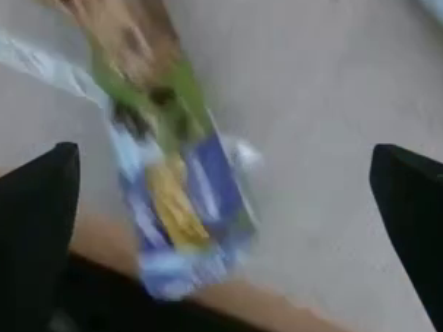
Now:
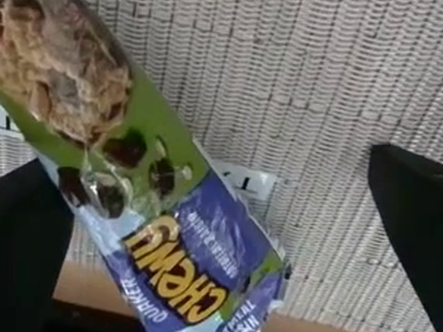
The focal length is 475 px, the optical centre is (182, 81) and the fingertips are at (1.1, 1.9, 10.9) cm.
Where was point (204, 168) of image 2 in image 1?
[211, 130]
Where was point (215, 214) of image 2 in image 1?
[212, 167]
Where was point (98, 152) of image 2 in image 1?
[146, 94]
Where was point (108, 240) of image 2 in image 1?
[133, 161]
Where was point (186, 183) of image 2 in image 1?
[197, 136]
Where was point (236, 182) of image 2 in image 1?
[229, 150]
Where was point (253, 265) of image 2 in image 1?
[231, 219]
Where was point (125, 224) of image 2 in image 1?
[148, 151]
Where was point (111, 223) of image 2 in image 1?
[139, 148]
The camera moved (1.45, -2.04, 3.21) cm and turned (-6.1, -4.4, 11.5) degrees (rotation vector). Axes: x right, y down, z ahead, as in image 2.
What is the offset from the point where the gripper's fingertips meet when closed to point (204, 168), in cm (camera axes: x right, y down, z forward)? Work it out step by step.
In image 1: (211, 130)
Lens distortion: small
Corrected for the turn = (211, 130) rotated by (6.1, 4.4, -11.5) degrees = (252, 69)
Shift in y = 69 - 168 = -99 px
Pixels from centre = 69 - 81 = -12 px
Depth = (focal length × move down - pixels from centre × move ahead) / shift = (475 × (-2.04) - (-12) × 3.21) / (-99) = (-969 - (-38.52)) / (-99) = -930.48 / (-99) = 9.4 cm
Right of the camera = (x - centre x) × depth / focal length = (204 - 182) × 9.4 / 475 = 0.4 cm
Down from the camera = (y - centre y) × depth / focal length = (168 - 81) × 9.4 / 475 = 1.7 cm
From the fingertips = (right, down, depth) - fingertips = (0.4, 1.7, 9.4) - (1.1, 1.9, 10.9) = (-0.7, -0.2, -1.5) cm
Between the fingers? yes
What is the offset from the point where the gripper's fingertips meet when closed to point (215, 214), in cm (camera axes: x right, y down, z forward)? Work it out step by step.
In image 1: (212, 167)
Lens distortion: small
Corrected for the turn = (212, 167) rotated by (6.1, 4.4, -11.5) degrees = (260, 105)
Shift in y = 105 - 214 = -109 px
Pixels from centre = 105 - 81 = 24 px
Depth = (focal length × move down - pixels from centre × move ahead) / shift = (475 × (-2.04) - 24 × 3.21) / (-109) = (-969 - 77.04) / (-109) = -1046.04 / (-109) = 9.6 cm
Right of the camera = (x - centre x) × depth / focal length = (215 - 182) × 9.6 / 475 = 0.7 cm
Down from the camera = (y - centre y) × depth / focal length = (214 - 81) × 9.6 / 475 = 2.7 cm
From the fingertips = (right, down, depth) - fingertips = (0.7, 2.7, 9.6) - (1.1, 1.9, 10.9) = (-0.4, 0.8, -1.3) cm
Between the fingers? yes
